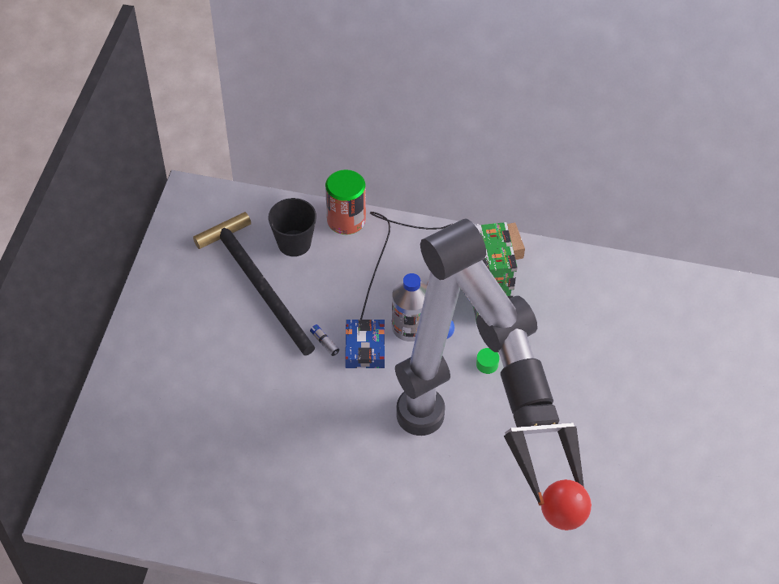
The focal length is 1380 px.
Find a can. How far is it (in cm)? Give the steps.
Pixel: (346, 201)
Opposite edges: (345, 169), (345, 234)
Span in pixels = 234 − 169 = 65 px
Actual span ≈ 12.3 cm
Distance = focal length × actual span / span in pixels = 1380 × 12.3 / 65 = 261.1 cm
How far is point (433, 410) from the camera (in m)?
2.35
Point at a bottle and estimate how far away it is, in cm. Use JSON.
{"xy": [407, 307], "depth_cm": 239.6}
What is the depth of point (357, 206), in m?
2.55
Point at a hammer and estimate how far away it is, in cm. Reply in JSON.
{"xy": [254, 275], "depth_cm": 252.9}
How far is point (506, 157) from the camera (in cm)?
297.6
